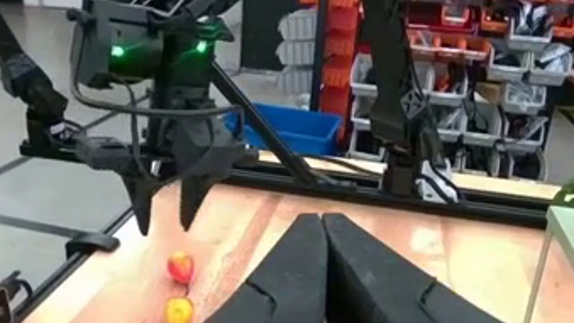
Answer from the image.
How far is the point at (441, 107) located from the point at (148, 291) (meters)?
2.005 m
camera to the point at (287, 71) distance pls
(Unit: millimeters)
2963 mm
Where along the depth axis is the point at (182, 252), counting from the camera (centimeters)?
61.8 cm
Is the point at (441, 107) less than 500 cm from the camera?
yes
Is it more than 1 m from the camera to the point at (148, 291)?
no
